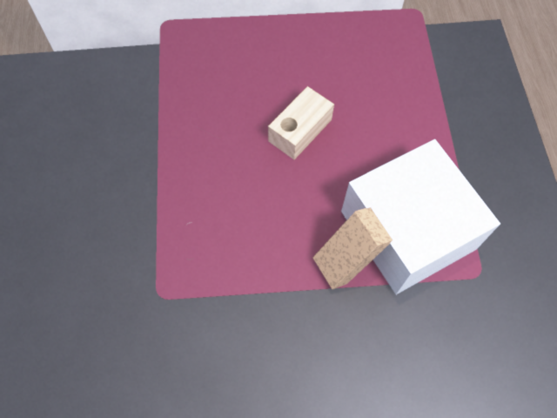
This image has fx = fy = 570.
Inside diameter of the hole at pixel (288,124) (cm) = 2.0
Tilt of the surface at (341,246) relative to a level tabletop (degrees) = 61
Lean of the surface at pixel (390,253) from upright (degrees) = 0
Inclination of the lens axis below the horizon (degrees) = 65
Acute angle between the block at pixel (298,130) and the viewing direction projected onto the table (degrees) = 38
